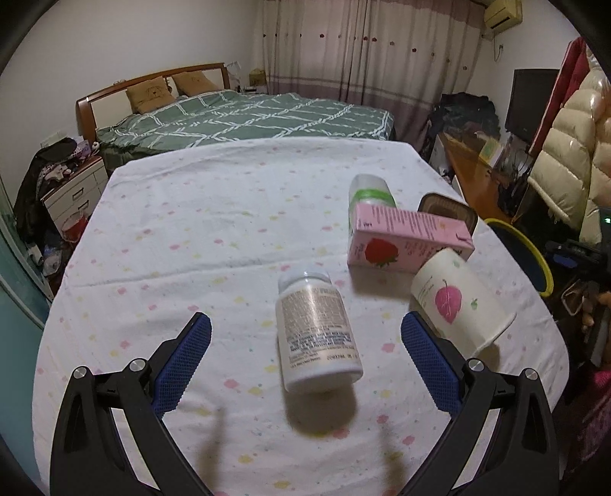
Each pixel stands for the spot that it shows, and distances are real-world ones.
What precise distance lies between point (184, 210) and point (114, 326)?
0.571 feet

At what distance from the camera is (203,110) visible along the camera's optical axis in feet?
5.341

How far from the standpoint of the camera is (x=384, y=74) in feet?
7.091

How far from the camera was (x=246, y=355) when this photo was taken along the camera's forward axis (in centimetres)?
15.7

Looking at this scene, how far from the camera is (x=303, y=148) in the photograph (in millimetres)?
411

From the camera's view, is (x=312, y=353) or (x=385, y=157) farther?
(x=385, y=157)

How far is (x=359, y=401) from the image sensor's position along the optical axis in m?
0.136

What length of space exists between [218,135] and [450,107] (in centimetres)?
211.5

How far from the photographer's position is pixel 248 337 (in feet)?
0.551

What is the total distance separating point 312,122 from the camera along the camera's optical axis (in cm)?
128.2

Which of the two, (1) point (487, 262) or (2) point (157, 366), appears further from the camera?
(1) point (487, 262)

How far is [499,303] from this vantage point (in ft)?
0.416

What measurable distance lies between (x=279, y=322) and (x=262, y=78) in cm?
370.6

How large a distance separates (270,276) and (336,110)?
73.24 inches

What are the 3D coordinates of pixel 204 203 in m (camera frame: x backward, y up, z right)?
(-0.291, 0.065, -0.131)

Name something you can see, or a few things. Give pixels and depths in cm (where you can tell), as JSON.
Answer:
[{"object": "white paper cup", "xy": [458, 301], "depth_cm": 13.9}, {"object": "white pill bottle", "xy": [316, 332], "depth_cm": 12.6}, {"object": "nightstand", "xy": [72, 190]}, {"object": "spotted tablecloth", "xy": [190, 236], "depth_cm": 24.3}, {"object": "green-banded white bottle", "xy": [370, 192], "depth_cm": 24.0}, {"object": "pink strawberry carton", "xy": [408, 238], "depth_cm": 19.1}]

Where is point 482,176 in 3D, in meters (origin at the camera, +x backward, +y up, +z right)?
(-1.034, 0.445, 1.055)

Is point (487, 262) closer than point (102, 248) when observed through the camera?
No
